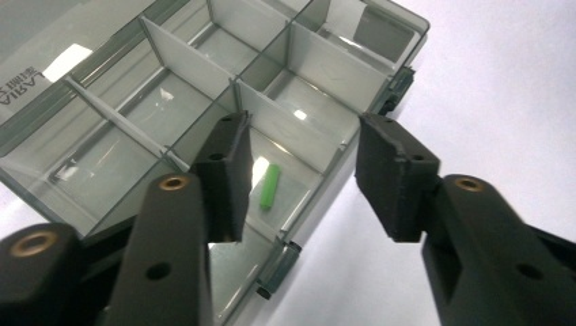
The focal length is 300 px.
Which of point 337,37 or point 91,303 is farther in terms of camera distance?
point 337,37

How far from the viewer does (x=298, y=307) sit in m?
0.148

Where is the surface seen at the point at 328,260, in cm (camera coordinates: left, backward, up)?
(-2.1, -15.8, -5.2)

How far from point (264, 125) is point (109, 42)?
8.8cm

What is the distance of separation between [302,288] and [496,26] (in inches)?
9.68

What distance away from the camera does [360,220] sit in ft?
0.547

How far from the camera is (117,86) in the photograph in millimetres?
182

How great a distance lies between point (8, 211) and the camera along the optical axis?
0.506ft

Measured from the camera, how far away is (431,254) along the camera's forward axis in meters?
0.078

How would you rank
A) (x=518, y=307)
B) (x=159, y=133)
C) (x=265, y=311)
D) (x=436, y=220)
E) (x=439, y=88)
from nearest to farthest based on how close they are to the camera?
(x=518, y=307) → (x=436, y=220) → (x=265, y=311) → (x=159, y=133) → (x=439, y=88)

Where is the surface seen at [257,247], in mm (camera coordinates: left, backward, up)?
(16, -158, -45)

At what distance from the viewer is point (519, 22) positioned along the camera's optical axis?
234 millimetres

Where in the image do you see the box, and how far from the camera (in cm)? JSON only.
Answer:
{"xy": [319, 69], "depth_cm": 17.8}

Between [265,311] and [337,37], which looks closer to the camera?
[265,311]

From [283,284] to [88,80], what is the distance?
0.471ft

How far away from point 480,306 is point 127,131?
0.559 feet

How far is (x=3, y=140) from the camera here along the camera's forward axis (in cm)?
13.1

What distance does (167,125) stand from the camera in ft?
0.581
